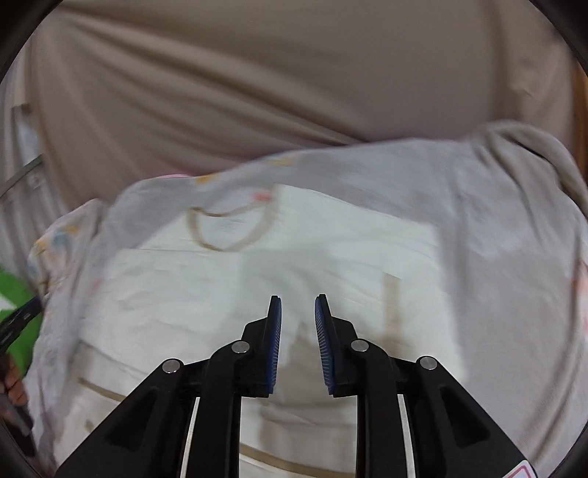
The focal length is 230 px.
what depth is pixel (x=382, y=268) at About 22.2 centimetres
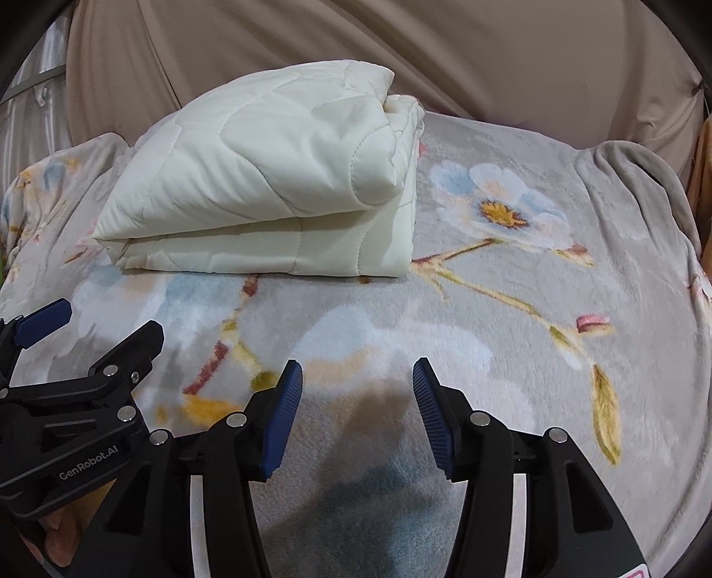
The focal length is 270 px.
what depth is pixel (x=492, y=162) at About 28.9 centimetres
